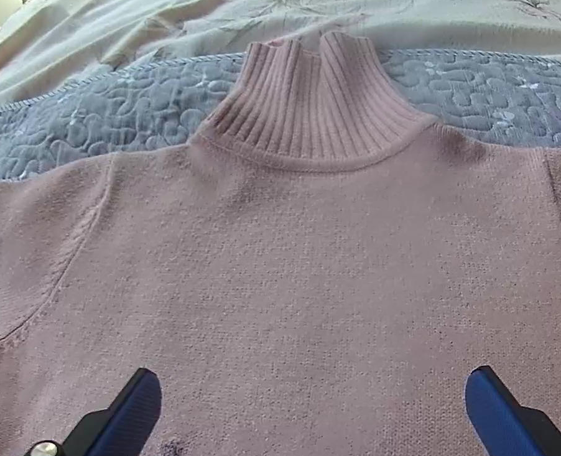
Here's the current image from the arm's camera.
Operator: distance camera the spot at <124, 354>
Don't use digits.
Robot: twenty-one centimetres
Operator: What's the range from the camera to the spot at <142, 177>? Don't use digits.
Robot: twenty-nine centimetres
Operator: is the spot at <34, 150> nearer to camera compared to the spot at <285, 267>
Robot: nope
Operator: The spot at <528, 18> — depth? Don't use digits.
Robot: thirty-seven centimetres
